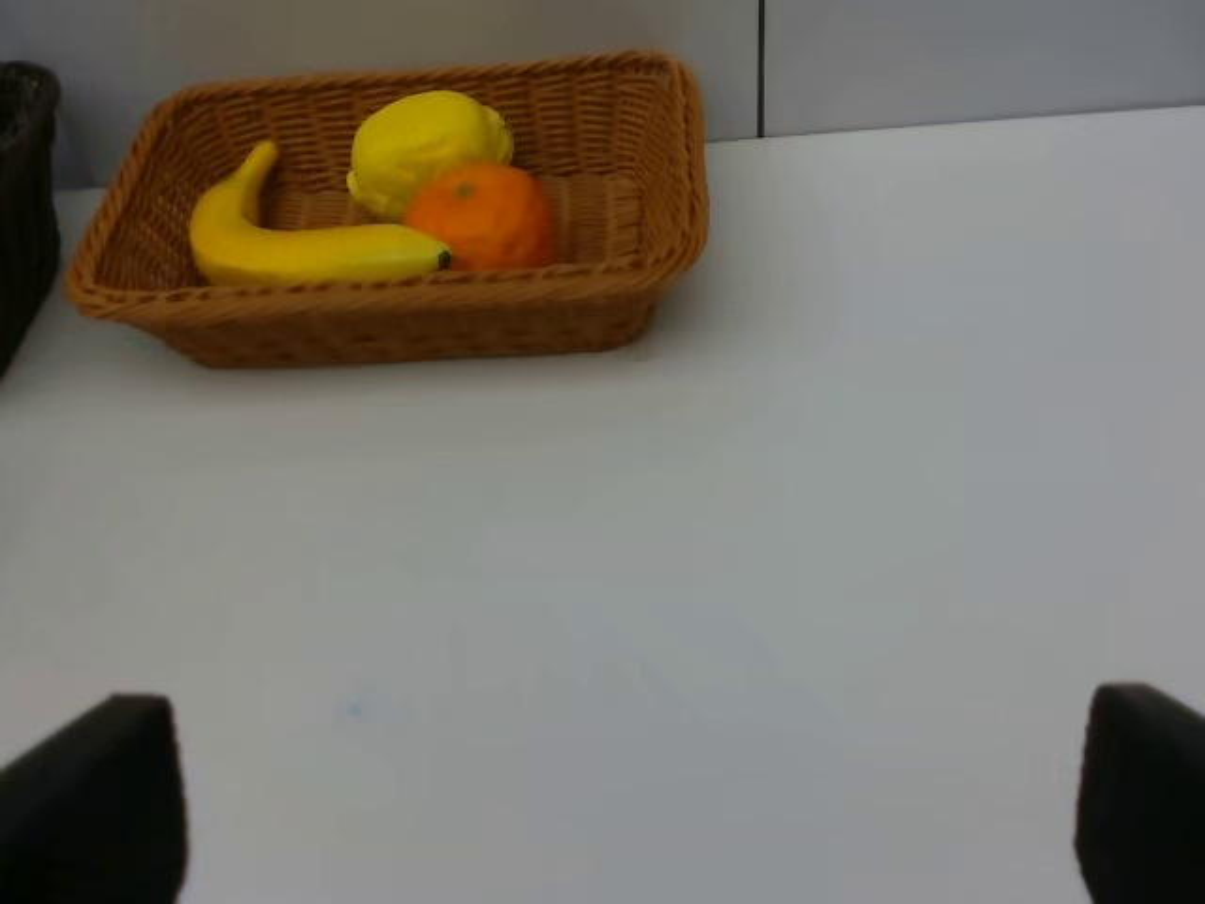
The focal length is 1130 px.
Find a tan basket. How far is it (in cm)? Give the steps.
Pixel: (471, 322)
Edges: (80, 241), (707, 194)
Span in the image = √((707 - 80)² + (241 - 194)²) = 629 px
True span ≈ 29.9 cm
Distance from the camera = focal length × true span / span in the image = 1130 × 29.9 / 629 = 53.7 cm
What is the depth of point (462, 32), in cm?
62.8
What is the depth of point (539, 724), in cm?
42.5
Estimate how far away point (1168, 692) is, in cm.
40.8
